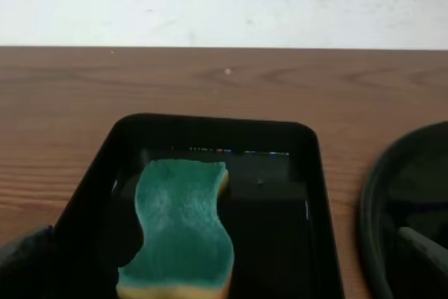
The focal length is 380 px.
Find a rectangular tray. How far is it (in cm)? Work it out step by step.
Location: (285, 288)
Opposite edges: (60, 218), (329, 218)
Size in the image = 329 − 60 = 269 px
Physical size ≈ 19.3 cm
Depth = focal length × physical size / size in the image = 380 × 19.3 / 269 = 27.3 cm
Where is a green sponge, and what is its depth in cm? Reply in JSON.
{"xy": [176, 274], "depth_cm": 23.7}
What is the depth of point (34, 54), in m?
0.576
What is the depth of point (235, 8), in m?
0.568
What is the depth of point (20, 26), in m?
0.582
